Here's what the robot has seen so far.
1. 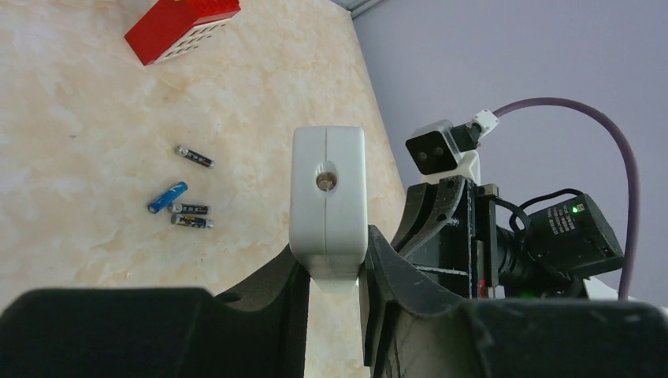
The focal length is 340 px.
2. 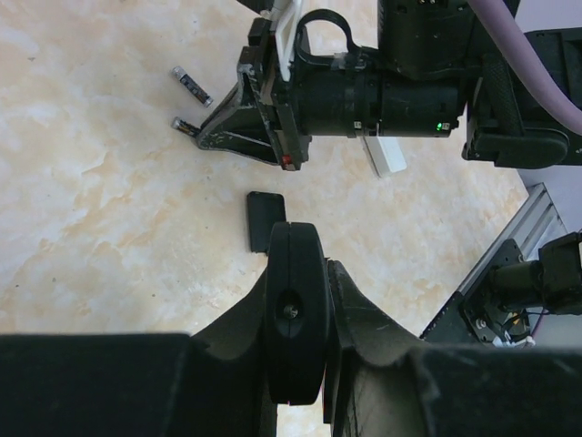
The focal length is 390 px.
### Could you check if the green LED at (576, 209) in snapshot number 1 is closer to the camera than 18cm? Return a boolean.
false

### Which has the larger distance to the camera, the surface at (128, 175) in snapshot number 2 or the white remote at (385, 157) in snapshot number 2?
the white remote at (385, 157) in snapshot number 2

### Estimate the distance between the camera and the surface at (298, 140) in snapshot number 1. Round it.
9cm

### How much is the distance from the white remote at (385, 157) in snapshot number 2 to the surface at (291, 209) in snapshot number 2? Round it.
15cm

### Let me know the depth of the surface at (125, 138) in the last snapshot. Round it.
32cm

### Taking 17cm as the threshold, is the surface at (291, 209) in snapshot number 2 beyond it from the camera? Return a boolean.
true

